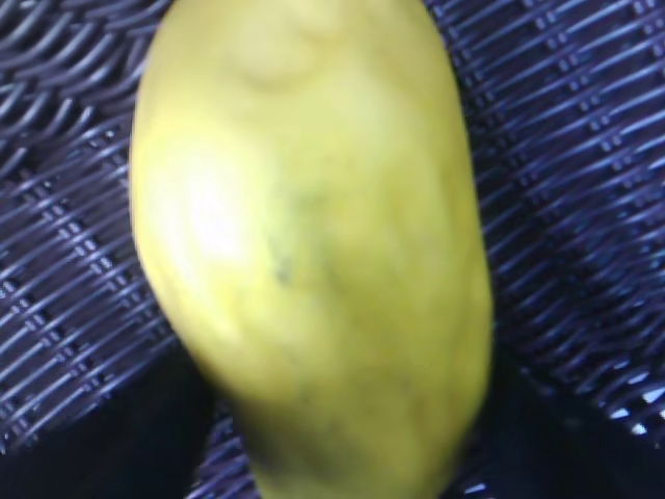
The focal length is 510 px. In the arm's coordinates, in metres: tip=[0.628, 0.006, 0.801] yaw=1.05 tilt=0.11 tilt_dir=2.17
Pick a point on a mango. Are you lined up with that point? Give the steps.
Mango: pixel (312, 240)
Going straight down, the gripper lands at: (344, 372)
Error right in the image ≈ -0.008 m
Error up in the image ≈ 0.039 m
Image right, in the arm's axes = (cos(yaw), sin(yaw)) = (cos(1.05), sin(1.05)) = (0.498, 0.867)
Image up, in the arm's axes = (-sin(yaw), cos(yaw)) = (-0.867, 0.498)
Move = error right * image right + error up * image up = -0.008 * (0.498, 0.867) + 0.039 * (-0.867, 0.498) = (-0.038, 0.012) m
Goal = tip + move = (0.628, 0.006) + (-0.038, 0.012) = (0.590, 0.018) m
Distance to move = sqrt((-0.038)^2 + 0.012^2) = 0.040 m
Lined up (within 0.02 m)? 0.040 >= 0.02, so no
